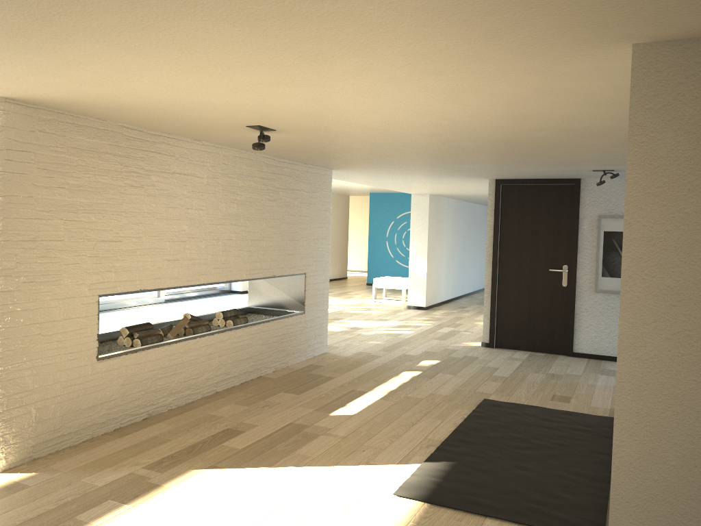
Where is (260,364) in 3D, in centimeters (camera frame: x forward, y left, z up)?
(538, 80, -96)

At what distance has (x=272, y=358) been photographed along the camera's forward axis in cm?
555

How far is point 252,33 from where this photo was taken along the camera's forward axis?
1.96m

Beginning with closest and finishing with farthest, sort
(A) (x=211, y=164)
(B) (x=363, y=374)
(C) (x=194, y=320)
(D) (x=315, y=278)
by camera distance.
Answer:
(A) (x=211, y=164) → (C) (x=194, y=320) → (B) (x=363, y=374) → (D) (x=315, y=278)

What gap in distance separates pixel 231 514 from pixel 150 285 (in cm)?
182

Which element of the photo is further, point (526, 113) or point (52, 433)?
point (52, 433)

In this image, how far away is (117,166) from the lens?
3.81m

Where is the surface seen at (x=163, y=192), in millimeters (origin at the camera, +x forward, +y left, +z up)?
(4195, 1289, 436)

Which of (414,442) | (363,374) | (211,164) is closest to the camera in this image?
(414,442)

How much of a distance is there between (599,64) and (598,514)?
6.78 feet

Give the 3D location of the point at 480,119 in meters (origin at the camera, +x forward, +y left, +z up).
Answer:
(3.33, -0.71, 0.74)

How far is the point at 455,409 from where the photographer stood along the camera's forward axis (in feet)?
15.0

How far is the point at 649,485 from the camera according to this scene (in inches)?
77.1

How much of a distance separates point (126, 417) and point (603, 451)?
9.96ft

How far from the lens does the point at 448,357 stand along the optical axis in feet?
21.2

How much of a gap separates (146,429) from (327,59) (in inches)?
110

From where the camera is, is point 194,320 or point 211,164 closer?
point 211,164

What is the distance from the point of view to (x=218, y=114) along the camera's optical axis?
3417 mm

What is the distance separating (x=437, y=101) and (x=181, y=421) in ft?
8.88

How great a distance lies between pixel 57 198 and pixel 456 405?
3143 millimetres

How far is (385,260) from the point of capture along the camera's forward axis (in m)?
14.2

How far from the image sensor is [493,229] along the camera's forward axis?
6986 mm

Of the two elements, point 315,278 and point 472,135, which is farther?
point 315,278
